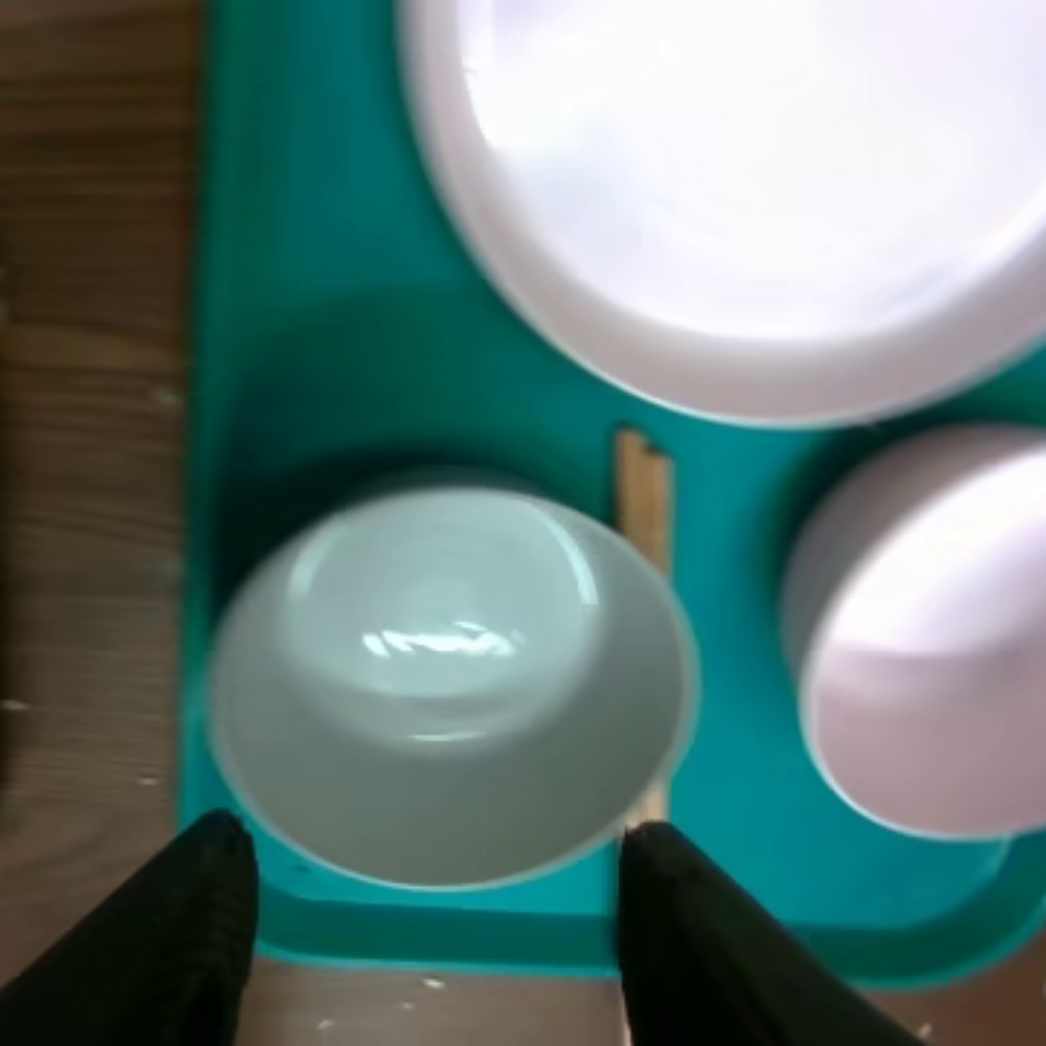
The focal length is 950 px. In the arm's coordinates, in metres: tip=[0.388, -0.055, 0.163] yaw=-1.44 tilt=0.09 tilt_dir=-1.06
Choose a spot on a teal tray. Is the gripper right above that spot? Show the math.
Teal tray: pixel (370, 367)
Going straight down, the gripper lands at: (388, 394)
Gap right in the picture ≈ -0.005 m
Gap up in the picture ≈ 0.008 m
Picture right, in the arm's axes = (cos(yaw), sin(yaw)) = (cos(-1.44), sin(-1.44)) = (0.130, -0.991)
Picture up, in the arm's axes = (-sin(yaw), cos(yaw)) = (0.991, 0.130)
Move = gap right * picture right + gap up * picture up = -0.005 * (0.130, -0.991) + 0.008 * (0.991, 0.130) = (0.007, 0.006) m
Goal = tip + move = (0.388, -0.055) + (0.007, 0.006) = (0.395, -0.049) m
Distance to move = sqrt(0.007^2 + 0.006^2) = 0.009 m
Lined up (within 0.02 m)? 0.009 < 0.02, so yes
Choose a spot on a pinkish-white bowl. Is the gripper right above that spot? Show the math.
Pinkish-white bowl: pixel (1030, 594)
Going straight down, the gripper lands at: (388, 394)
Gap right in the picture ≈ 0.188 m
Gap up in the picture ≈ -0.061 m
Picture right, in the arm's axes = (cos(yaw), sin(yaw)) = (cos(-1.44), sin(-1.44)) = (0.130, -0.991)
Picture up, in the arm's axes = (-sin(yaw), cos(yaw)) = (0.991, 0.130)
Move = gap right * picture right + gap up * picture up = 0.188 * (0.130, -0.991) + (-0.061) * (0.991, 0.130) = (-0.036, -0.194) m
Goal = tip + move = (0.388, -0.055) + (-0.036, -0.194) = (0.352, -0.249) m
Distance to move = sqrt((-0.036)^2 + (-0.194)^2) = 0.197 m
Lined up (within 0.02 m)? 0.197 >= 0.02, so no
